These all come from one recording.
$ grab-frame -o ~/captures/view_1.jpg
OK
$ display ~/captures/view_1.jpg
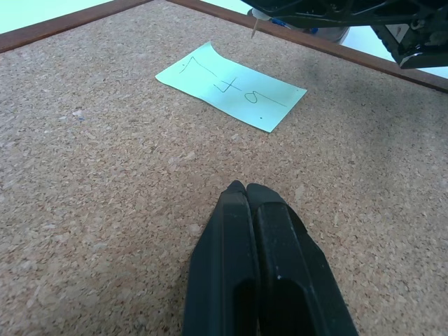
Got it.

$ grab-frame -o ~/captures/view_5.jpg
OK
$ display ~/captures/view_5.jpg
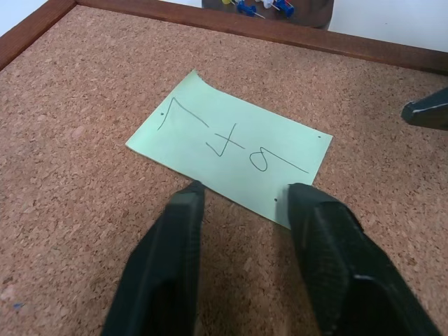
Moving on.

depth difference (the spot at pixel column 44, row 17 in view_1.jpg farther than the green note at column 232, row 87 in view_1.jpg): 43 millimeters
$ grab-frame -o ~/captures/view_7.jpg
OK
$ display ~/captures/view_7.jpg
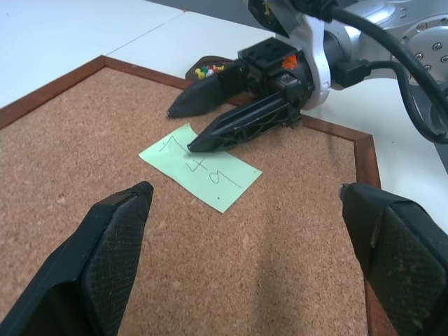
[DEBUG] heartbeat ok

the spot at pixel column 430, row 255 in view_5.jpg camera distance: 95 millimeters
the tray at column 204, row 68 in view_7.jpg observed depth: 310 millimeters
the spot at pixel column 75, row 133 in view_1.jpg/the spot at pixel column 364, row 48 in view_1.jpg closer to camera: The spot at pixel column 75, row 133 in view_1.jpg
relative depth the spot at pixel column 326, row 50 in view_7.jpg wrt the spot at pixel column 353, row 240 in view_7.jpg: 114 millimeters
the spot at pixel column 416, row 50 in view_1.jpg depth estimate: 110 millimeters
